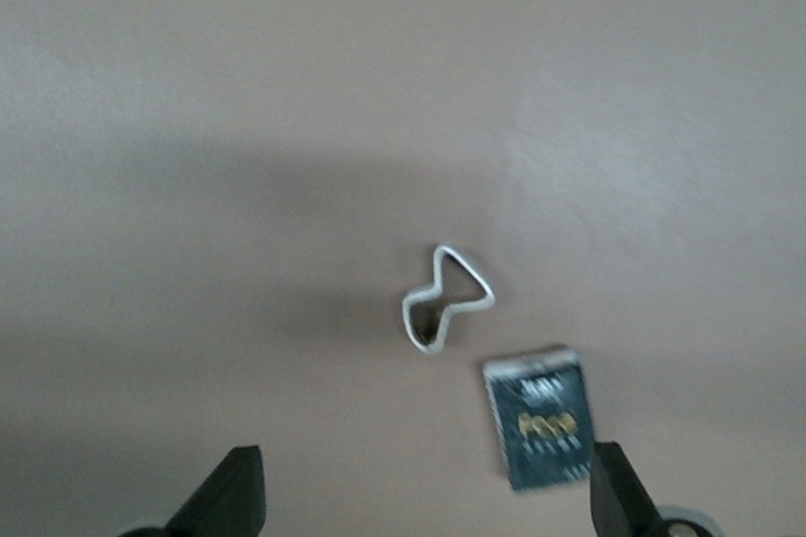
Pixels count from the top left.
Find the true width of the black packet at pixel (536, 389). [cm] 5.0 cm
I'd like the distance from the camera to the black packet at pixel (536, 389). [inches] 11.8 in
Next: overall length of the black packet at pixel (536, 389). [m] 0.072 m
